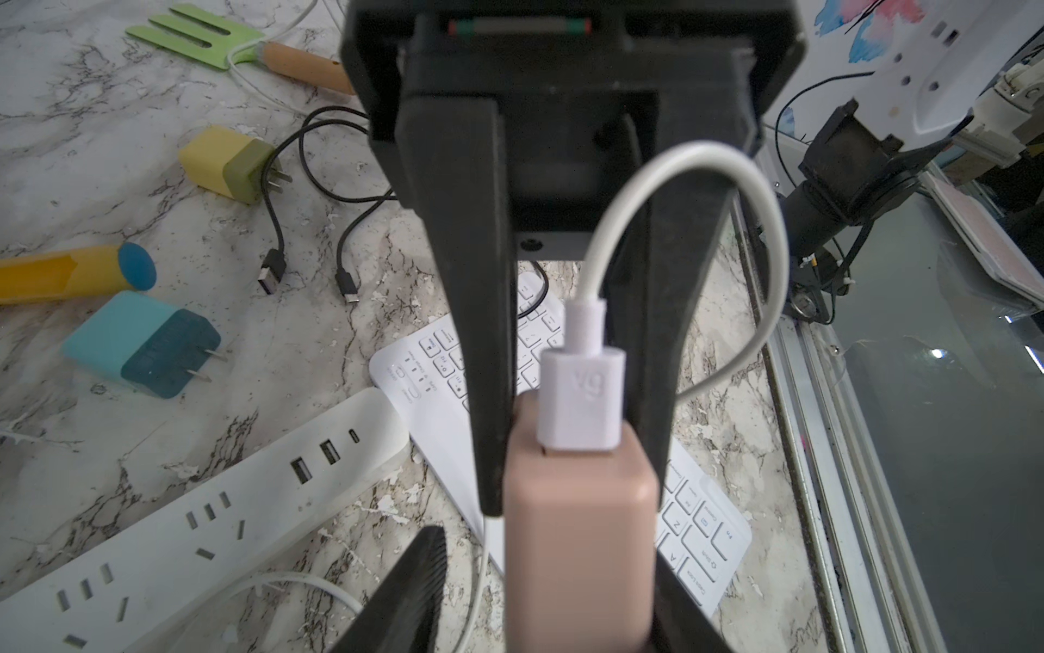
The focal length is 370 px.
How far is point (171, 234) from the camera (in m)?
0.247
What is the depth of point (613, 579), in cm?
5.7
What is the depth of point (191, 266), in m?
0.240
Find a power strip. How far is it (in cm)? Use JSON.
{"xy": [103, 604], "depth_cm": 14.2}
